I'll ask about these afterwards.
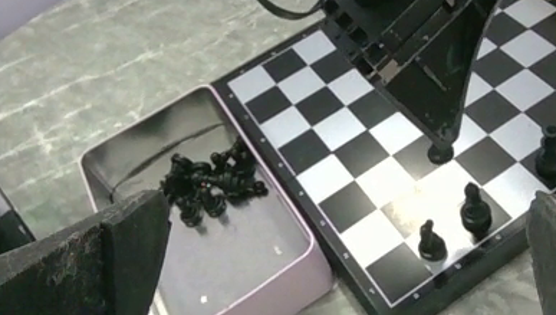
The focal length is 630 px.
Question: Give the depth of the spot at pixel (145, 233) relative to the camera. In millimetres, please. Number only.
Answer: 143

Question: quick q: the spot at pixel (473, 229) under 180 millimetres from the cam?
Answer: Nope

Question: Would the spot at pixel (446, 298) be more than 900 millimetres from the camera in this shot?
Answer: Nope

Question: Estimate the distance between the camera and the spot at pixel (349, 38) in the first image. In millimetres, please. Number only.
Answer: 291

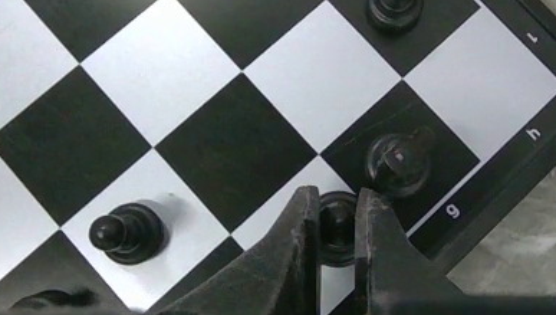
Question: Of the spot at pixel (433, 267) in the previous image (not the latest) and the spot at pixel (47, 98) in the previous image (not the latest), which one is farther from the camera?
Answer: spot at pixel (47, 98) in the previous image (not the latest)

